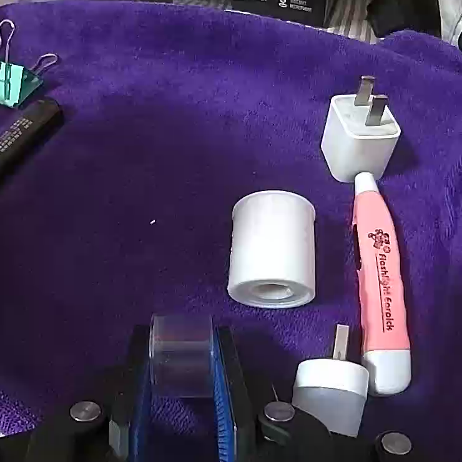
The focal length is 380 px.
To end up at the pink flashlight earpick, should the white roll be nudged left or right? right
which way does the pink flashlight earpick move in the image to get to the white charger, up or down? up
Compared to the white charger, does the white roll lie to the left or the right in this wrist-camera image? left
